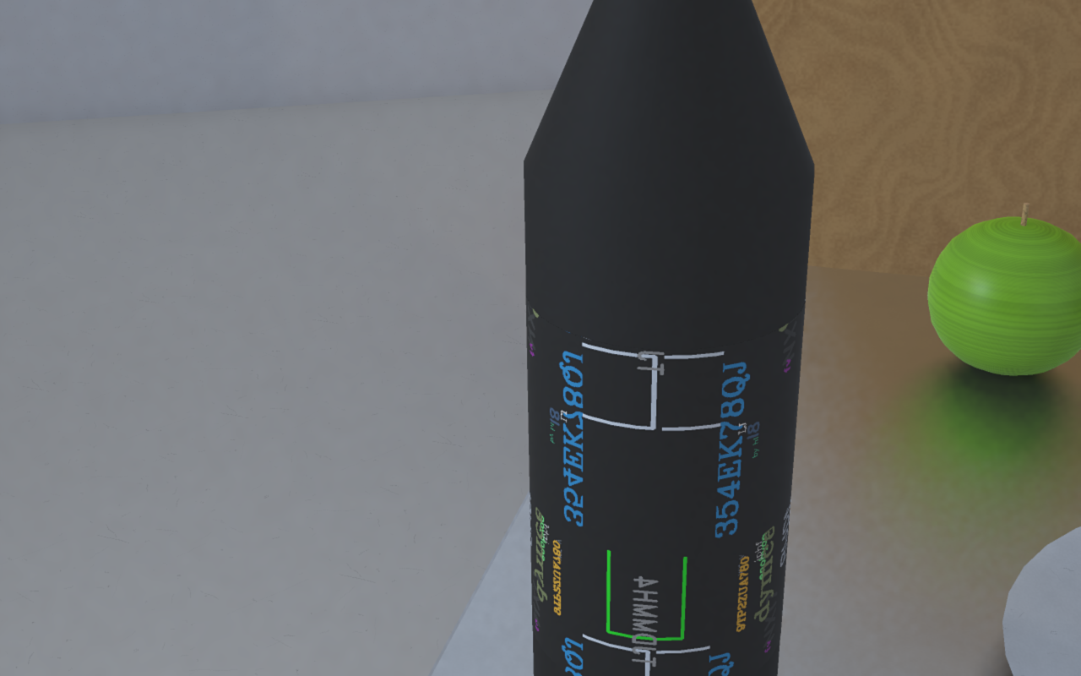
pixel (788, 177) observed depth ... 1.2 ft
distance to pixel (138, 98) minus distance to pixel (805, 455) ... 10.8 ft
pixel (612, 318) observed depth ... 1.2 ft
further back: pixel (200, 658) or pixel (577, 22) ... Pixel (577, 22)
pixel (351, 133) depth ... 12.2 ft
